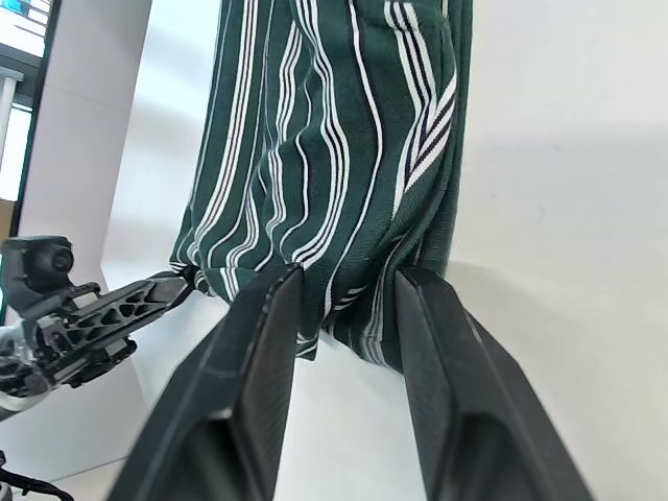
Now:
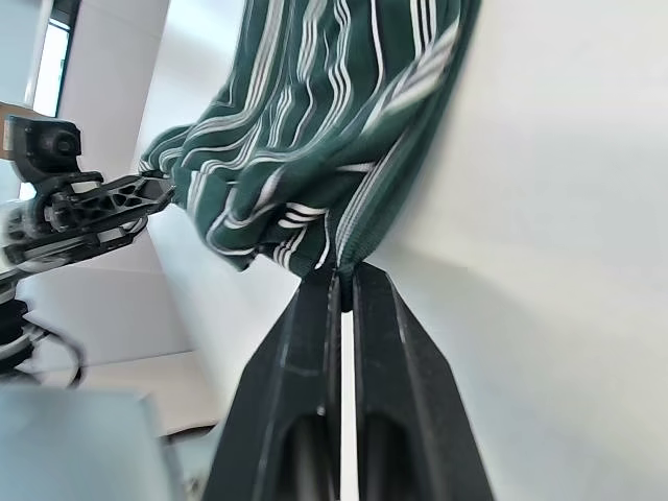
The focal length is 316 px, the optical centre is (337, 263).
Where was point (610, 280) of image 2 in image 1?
out of view
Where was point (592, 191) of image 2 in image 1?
out of view
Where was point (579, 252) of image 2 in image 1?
out of view
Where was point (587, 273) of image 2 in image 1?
out of view
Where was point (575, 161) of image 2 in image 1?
out of view
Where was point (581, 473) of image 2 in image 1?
out of view
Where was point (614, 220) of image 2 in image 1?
out of view
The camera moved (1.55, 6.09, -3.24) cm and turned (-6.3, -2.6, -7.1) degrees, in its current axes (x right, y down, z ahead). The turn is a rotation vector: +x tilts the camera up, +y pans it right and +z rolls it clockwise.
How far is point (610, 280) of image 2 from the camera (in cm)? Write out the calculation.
Same point in image 1: out of view, so can't triangulate
Depth ≈ 7.2 cm
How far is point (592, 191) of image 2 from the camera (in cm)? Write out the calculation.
Same point in image 1: out of view, so can't triangulate
Depth ≈ 7.6 cm
